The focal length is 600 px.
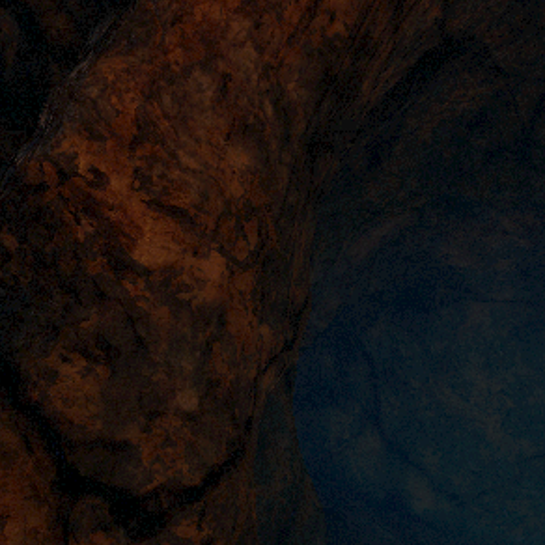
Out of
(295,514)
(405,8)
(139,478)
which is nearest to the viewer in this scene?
(139,478)

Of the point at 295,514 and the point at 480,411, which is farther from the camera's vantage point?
the point at 480,411

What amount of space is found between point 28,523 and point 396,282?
27.3 ft

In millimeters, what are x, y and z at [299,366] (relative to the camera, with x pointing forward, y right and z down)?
(10890, 518, 1674)

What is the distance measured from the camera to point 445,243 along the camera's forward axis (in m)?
8.74

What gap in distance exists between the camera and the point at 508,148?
6495mm

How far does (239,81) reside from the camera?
262cm

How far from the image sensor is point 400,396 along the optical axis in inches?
427

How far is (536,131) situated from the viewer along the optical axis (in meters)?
6.09

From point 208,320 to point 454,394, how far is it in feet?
30.5

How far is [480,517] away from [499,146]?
21.9 ft

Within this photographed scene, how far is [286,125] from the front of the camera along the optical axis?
9.26 ft

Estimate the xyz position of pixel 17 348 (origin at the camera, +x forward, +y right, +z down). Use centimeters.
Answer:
(253, -104, 30)

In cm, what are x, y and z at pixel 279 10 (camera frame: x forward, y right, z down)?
(262, 3, -118)

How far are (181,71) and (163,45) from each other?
14cm

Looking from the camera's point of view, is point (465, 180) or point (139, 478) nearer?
point (139, 478)

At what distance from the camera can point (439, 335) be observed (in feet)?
34.4

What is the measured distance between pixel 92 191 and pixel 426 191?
4.95 m

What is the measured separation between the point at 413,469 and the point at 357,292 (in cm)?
388

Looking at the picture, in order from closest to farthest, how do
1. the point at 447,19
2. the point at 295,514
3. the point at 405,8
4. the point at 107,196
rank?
the point at 107,196 < the point at 405,8 < the point at 447,19 < the point at 295,514

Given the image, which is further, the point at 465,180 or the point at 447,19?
the point at 465,180

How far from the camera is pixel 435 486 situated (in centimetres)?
1048

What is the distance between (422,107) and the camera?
5750 millimetres
